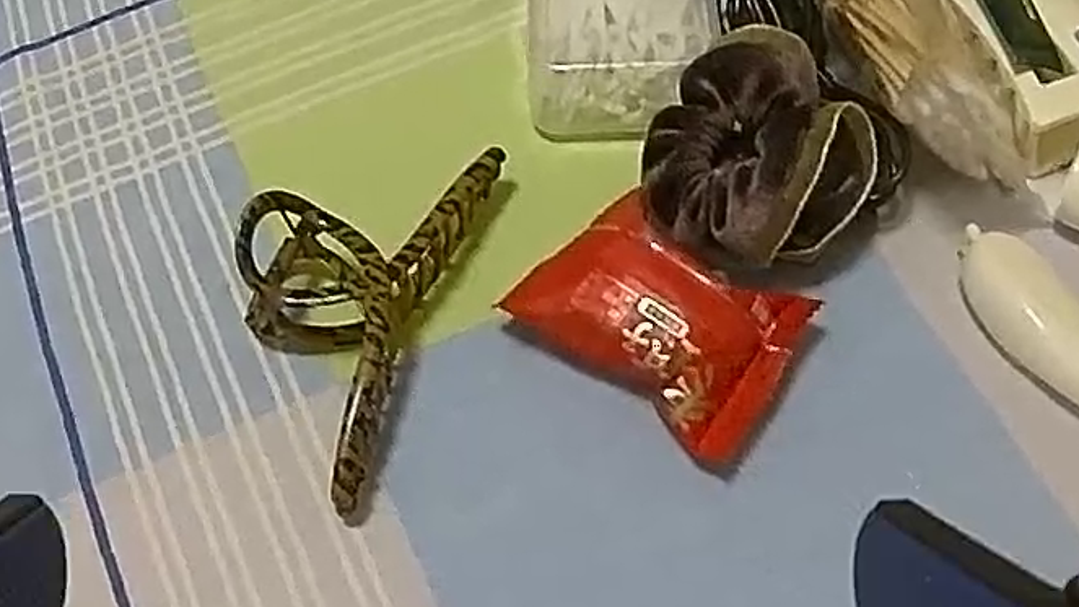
- If y grows downward from the top of the photo, does the brown scrunchie have a smaller y than the red snack packet seen at (630, 303)?
= yes
- Pushing the brown scrunchie rightward: does that bring it nearer the image centre?
= no
- If you spun the picture half a turn, which of the red snack packet seen at (630, 303) or the brown scrunchie would sit higher in the frame?
= the red snack packet
- Would turning the camera to the right make the brown scrunchie drift toward the edge of the frame?
= no
